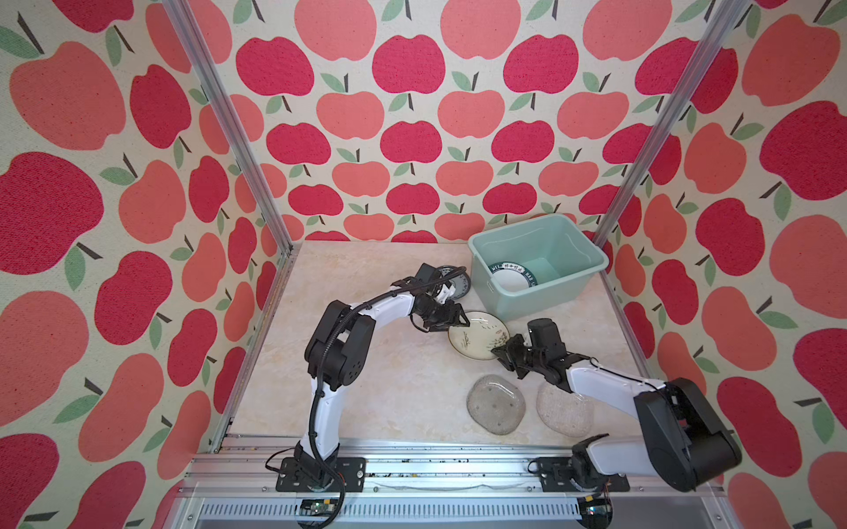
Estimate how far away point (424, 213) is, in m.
1.170
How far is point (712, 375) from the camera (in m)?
0.760
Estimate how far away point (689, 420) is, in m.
0.486
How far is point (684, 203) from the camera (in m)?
0.848
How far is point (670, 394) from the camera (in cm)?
48.8
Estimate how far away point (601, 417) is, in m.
0.833
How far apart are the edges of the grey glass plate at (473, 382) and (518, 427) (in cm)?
15.2
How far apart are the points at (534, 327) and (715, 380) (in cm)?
44.4
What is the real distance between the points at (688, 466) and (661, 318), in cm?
61.6
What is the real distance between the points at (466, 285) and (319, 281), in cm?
51.7
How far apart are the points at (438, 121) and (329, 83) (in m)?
0.308
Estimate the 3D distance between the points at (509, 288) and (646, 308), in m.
0.486
